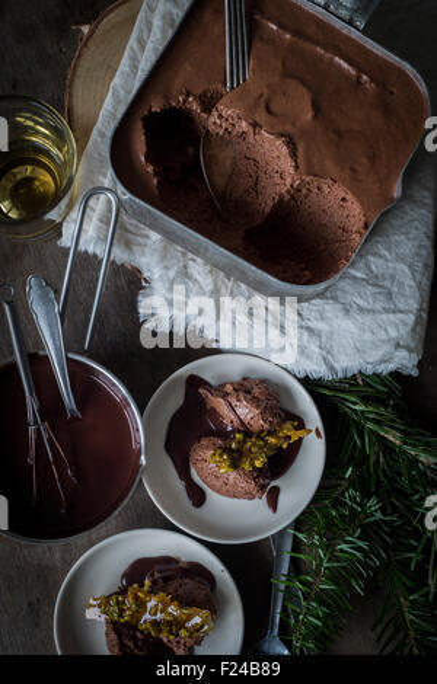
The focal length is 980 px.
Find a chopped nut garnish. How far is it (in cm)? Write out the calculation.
Pixel: (153, 613)
Endpoints: (91, 598), (213, 626)
Size in the image = √((213 - 91)² + (626 - 598)²) = 125 px
True size ≈ 9.3 cm
Depth = focal length × true size / size in the image = 980 × 9.3 / 125 = 72.9 cm
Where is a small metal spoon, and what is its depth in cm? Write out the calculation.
Pixel: (51, 335)
Endpoints: (35, 275), (73, 416)
Size in the image = √((73 - 35)² + (416 - 275)²) = 146 px
True size ≈ 10.4 cm
Depth = focal length × true size / size in the image = 980 × 10.4 / 146 = 69.8 cm
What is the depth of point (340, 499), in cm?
75.8
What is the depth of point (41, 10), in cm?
79.5
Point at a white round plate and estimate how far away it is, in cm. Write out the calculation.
Pixel: (107, 581)
Endpoints: (58, 593), (236, 590)
Size in the image = √((236 - 58)² + (593 - 590)²) = 178 px
True size ≈ 13.6 cm
Depth = focal length × true size / size in the image = 980 × 13.6 / 178 = 74.9 cm
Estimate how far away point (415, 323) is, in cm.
77.5
